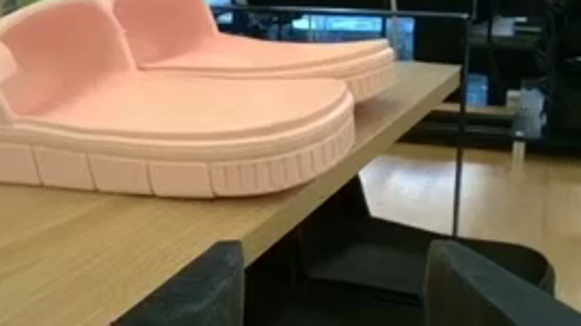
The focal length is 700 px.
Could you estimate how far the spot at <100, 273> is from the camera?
21.1 centimetres
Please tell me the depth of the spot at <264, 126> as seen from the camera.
25.5 centimetres
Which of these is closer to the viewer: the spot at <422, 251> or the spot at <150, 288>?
the spot at <150, 288>
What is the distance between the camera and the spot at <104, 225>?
24.4 centimetres
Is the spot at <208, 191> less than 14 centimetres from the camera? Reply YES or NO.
NO
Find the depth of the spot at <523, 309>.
8.1 centimetres
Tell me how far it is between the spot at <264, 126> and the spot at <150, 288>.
7.9 centimetres
